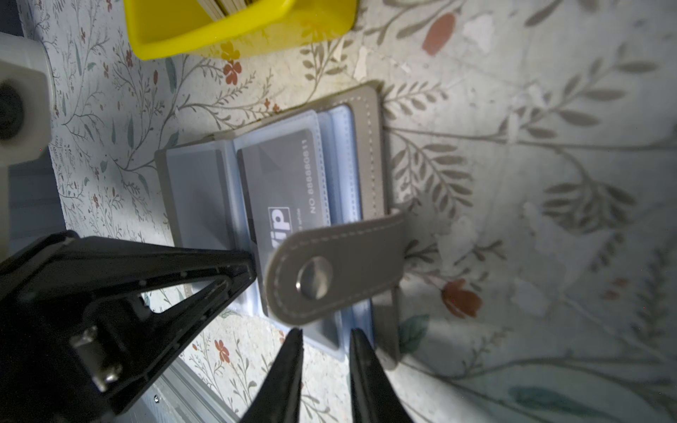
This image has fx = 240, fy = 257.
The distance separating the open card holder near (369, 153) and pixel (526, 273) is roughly 5.8 centimeters.
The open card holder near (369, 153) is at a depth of 8.4 centimeters.
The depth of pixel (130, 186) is 23.9 centimeters.
